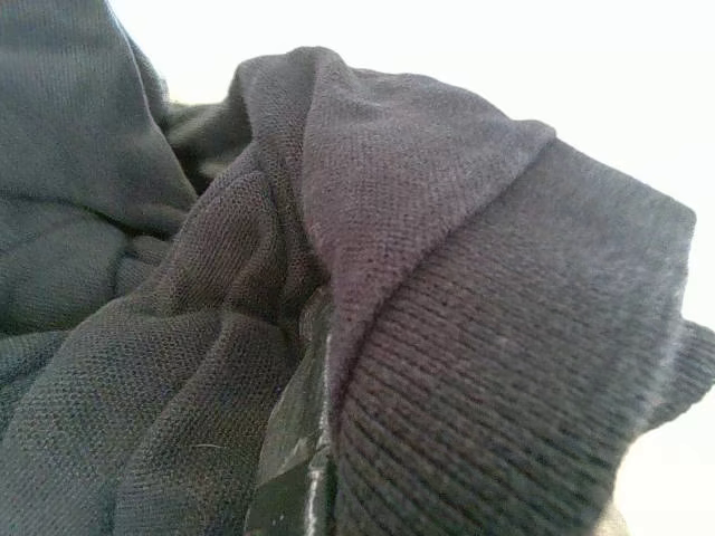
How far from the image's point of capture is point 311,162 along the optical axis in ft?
0.250

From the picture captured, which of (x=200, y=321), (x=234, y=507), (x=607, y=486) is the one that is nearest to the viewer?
(x=607, y=486)

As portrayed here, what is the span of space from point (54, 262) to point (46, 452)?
1.99 inches

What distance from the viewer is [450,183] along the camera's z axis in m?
0.057

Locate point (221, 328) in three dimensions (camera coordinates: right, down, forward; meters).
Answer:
(-0.026, 0.012, 0.085)

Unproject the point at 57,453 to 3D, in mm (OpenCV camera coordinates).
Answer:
(-48, 30, 72)

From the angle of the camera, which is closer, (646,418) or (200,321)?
(646,418)

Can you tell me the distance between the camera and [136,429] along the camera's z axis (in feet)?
0.243

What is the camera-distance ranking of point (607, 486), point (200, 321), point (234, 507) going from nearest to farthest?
point (607, 486), point (234, 507), point (200, 321)

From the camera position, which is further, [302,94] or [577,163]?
[302,94]

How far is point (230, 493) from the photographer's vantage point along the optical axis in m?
0.068

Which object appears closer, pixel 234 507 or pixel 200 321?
pixel 234 507

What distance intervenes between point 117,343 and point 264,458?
0.115ft

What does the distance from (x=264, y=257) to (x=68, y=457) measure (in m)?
0.047

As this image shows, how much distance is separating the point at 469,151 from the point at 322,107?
0.033 m

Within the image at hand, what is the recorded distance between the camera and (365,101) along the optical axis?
81mm

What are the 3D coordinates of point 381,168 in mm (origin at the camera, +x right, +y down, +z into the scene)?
(3, -13, 61)

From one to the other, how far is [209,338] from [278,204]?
3.0 centimetres

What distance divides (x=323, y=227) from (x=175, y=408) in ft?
0.124

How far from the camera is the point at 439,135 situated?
0.064 meters

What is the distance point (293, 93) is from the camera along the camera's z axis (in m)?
0.097

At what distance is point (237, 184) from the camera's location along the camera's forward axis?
0.312 feet

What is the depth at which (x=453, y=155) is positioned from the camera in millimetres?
60
